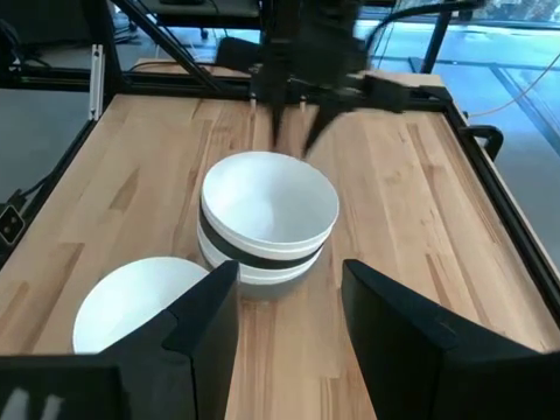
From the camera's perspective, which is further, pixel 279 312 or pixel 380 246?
pixel 380 246

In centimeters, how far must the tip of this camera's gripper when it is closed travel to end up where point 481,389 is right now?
6.3

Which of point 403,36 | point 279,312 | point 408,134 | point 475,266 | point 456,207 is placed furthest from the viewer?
point 403,36

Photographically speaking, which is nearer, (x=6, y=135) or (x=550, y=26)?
(x=6, y=135)

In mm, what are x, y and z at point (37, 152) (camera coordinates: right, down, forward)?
(-1342, -320, 2001)

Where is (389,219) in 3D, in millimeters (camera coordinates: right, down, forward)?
(171, 16, 608)

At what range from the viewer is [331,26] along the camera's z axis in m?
0.353

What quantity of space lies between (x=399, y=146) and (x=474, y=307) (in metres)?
0.359

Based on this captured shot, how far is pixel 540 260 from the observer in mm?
565

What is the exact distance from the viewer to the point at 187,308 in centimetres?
7.3

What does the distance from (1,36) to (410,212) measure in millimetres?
867

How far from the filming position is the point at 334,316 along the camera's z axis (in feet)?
1.564

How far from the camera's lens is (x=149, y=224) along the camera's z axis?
55.8cm

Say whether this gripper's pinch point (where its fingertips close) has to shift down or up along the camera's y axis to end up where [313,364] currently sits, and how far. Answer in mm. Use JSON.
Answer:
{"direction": "down", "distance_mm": 157}

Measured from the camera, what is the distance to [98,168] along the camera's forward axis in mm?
640

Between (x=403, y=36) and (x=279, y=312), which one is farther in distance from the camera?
(x=403, y=36)

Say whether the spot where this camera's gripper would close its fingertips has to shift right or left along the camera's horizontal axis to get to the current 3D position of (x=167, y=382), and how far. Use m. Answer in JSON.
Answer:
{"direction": "left", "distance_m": 0.018}

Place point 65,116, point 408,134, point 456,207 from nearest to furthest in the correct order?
point 456,207 < point 408,134 < point 65,116

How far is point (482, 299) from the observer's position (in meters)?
0.514

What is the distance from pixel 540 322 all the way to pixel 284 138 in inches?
19.70

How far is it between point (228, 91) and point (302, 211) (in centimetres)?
49.5

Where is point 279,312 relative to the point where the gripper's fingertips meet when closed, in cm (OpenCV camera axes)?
(-0.5, 10.9, 36.4)

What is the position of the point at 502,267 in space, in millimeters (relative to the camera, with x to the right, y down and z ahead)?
(317, 83, 557)

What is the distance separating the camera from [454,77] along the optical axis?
3151mm

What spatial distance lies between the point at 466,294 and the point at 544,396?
20.97 inches

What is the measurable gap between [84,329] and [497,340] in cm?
41.2

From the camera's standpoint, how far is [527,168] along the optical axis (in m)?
2.293
